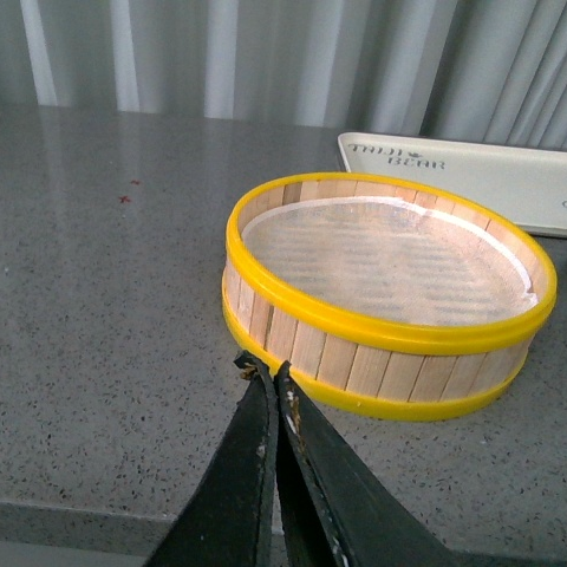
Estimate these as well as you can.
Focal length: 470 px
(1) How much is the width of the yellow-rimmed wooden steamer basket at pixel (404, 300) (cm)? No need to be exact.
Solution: around 18 centimeters
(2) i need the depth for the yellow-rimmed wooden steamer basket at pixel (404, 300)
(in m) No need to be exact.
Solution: around 0.32 meters
